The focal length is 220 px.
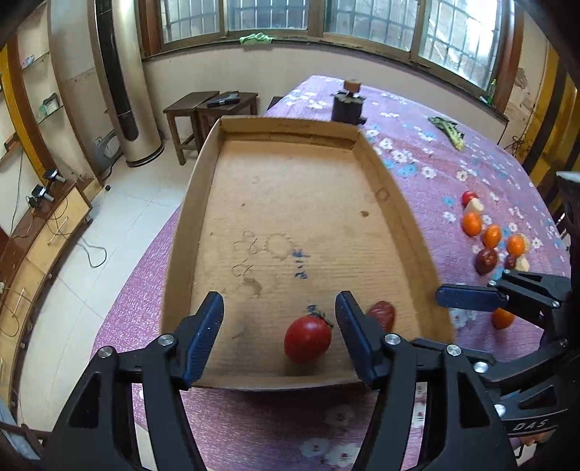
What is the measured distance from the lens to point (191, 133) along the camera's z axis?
57.76 inches

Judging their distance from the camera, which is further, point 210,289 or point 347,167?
point 347,167

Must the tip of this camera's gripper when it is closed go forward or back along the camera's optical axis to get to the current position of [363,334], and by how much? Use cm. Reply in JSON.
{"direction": "back", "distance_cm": 5.1}

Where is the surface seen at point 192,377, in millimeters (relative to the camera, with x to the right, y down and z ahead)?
(-31, 50, 65)

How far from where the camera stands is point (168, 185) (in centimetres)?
140.7

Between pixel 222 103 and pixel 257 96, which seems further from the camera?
pixel 257 96

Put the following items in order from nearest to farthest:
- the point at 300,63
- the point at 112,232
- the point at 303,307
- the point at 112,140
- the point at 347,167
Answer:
the point at 303,307 < the point at 347,167 < the point at 300,63 < the point at 112,232 < the point at 112,140

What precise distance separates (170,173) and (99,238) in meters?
0.705

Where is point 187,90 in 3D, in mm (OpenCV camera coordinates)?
(-714, -1147, 1354)

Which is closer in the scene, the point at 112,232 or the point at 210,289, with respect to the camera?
the point at 210,289

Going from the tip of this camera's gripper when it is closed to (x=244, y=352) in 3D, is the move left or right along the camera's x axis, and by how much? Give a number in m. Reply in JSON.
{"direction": "left", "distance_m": 0.024}

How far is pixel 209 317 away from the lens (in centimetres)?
9.6

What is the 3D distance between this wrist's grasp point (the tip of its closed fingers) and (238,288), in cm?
5.1

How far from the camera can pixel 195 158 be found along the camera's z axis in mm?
1587

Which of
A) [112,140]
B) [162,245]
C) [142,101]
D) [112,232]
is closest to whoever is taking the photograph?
[162,245]

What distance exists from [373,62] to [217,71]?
40.65 inches

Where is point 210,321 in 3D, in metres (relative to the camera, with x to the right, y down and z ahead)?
(-0.032, 0.039, 0.096)

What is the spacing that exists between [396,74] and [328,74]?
0.420 metres

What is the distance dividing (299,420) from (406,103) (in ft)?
2.622

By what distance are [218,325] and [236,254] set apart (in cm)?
8.7

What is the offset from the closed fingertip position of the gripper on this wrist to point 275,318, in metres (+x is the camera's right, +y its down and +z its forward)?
(-0.002, 0.025, 0.028)

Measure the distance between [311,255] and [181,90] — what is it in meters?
1.840

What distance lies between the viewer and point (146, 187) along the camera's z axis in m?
1.394

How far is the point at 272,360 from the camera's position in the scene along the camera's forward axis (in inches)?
5.51

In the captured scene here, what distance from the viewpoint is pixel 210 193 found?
230 millimetres

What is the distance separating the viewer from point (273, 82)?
47.29 inches

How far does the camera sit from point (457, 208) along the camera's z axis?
0.839ft
